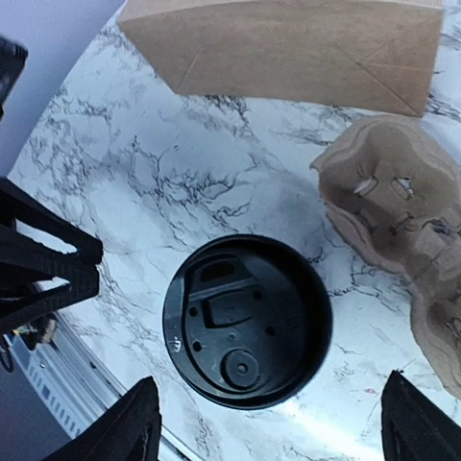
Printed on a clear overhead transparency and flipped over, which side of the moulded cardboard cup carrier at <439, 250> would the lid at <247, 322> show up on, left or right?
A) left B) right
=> B
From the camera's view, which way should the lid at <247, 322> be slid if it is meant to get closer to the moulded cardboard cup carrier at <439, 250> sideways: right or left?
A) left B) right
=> B
